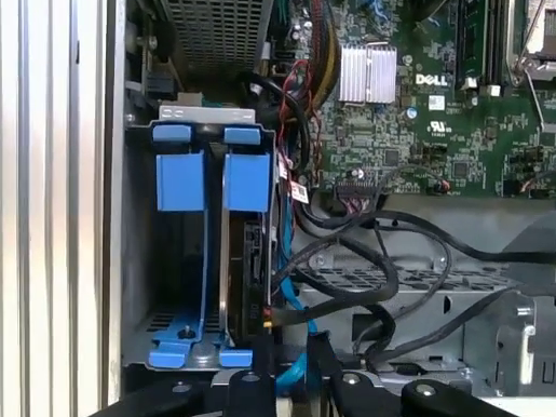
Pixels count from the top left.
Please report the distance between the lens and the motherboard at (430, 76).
34.9 cm
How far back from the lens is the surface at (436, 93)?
35.1 cm
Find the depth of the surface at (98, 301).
33.8 cm
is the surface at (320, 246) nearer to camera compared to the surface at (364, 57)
yes
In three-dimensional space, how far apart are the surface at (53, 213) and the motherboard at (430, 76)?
32.1 cm
